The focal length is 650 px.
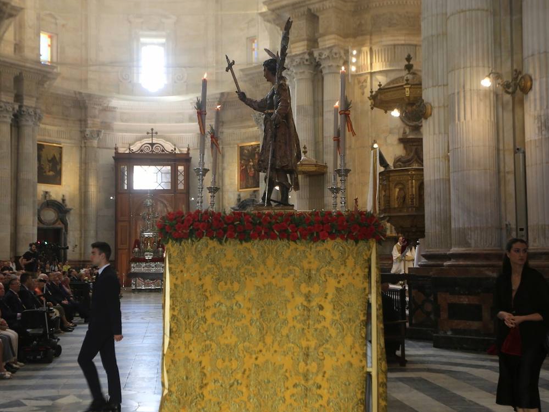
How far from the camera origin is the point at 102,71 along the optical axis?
1199 inches

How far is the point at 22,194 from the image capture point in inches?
1010

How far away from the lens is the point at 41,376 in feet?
28.6

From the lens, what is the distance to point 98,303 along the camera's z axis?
21.5 feet

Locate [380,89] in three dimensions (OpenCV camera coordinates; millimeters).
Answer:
(2411, -2650, 15079)

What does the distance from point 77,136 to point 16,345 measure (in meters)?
21.7

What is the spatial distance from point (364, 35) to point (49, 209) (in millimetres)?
15569

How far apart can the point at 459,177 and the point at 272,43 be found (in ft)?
56.3

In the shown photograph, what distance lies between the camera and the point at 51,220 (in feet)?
93.1

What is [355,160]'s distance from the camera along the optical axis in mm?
21388

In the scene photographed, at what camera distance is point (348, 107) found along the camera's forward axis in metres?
8.19

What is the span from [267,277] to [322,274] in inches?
18.1

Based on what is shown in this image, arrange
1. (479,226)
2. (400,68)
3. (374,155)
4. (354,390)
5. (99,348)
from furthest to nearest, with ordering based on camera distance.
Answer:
1. (400,68)
2. (374,155)
3. (479,226)
4. (99,348)
5. (354,390)

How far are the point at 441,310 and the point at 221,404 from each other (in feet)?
22.1

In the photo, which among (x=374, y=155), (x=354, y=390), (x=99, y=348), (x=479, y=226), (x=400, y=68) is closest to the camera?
(x=354, y=390)

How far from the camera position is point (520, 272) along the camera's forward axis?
5465mm

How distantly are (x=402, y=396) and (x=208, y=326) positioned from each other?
3100mm

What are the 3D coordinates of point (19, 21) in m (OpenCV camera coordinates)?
(-10.15, -7.34, 25.60)

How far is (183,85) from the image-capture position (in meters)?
31.4

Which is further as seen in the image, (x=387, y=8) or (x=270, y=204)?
(x=387, y=8)

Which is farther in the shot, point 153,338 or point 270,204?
point 153,338

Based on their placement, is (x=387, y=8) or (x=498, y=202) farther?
(x=387, y=8)

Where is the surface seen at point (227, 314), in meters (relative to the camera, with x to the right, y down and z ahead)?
(-0.39, 0.91, 5.41)
